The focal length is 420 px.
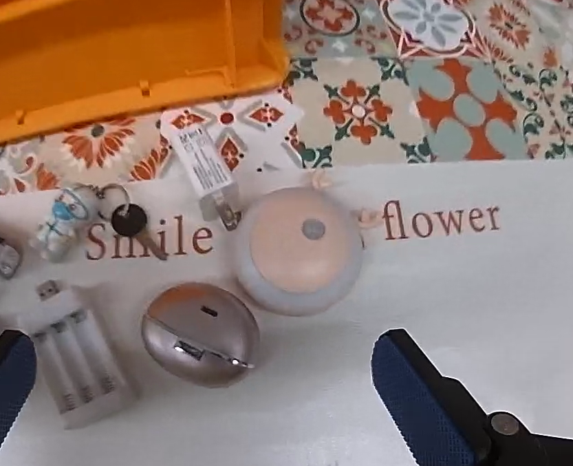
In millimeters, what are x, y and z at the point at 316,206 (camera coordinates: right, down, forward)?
(16, -14, 229)

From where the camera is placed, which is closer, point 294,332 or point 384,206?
point 294,332

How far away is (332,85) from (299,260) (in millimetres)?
145

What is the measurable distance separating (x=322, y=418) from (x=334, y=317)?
5.8cm

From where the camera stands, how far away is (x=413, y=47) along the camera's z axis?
0.315 m

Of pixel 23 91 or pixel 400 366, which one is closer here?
pixel 400 366

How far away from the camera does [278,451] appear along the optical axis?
0.215 m

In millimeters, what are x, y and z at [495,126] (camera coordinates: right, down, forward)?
(166, -78, 295)

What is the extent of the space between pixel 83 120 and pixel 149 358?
0.163 meters

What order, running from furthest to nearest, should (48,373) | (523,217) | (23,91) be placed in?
(523,217) → (23,91) → (48,373)

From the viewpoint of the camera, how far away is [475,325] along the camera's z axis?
24.6 centimetres

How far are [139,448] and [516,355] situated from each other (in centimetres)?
23.8

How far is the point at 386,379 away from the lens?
108 millimetres

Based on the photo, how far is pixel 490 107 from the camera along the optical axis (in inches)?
11.84

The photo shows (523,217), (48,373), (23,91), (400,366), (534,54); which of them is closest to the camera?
(400,366)

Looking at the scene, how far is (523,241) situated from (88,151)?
31.0 cm

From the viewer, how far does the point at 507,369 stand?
238 millimetres

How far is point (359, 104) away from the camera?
0.291m

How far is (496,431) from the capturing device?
0.074 metres

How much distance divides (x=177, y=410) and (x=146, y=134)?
179mm

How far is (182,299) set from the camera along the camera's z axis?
0.213 meters

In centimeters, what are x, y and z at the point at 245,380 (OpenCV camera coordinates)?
(-2.1, 8.2, 22.6)

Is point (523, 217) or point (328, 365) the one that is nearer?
point (328, 365)
